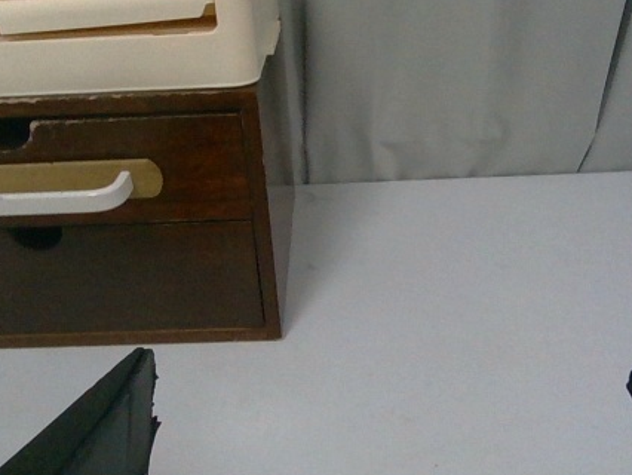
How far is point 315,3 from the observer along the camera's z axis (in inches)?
24.15

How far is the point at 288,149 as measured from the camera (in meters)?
0.674

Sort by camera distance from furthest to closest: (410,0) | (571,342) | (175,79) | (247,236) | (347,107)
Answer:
(347,107) > (410,0) > (571,342) > (247,236) > (175,79)

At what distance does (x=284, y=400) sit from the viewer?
1.491 ft

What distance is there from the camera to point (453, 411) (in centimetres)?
44.0

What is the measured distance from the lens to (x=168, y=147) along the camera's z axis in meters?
0.401

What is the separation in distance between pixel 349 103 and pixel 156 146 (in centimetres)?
33.6

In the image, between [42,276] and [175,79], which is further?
[42,276]

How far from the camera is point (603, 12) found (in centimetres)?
61.3

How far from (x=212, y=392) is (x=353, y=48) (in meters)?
0.395

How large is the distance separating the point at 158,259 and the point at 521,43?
45.6 cm

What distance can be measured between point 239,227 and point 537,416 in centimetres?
25.9

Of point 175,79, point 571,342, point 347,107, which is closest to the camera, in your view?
point 175,79

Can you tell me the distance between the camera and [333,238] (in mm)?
646

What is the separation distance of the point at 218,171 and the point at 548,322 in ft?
1.045

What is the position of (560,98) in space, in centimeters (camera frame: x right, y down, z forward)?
(28.5, -16.2, 67.9)

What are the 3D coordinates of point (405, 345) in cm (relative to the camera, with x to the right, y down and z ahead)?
(7.6, 9.1, 50.3)

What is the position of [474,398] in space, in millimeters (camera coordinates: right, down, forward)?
(120, 122, 451)

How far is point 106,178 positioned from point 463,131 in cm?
45.0

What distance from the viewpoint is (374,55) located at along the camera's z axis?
25.56 inches

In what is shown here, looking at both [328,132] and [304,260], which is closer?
[304,260]

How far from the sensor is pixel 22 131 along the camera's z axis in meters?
0.399
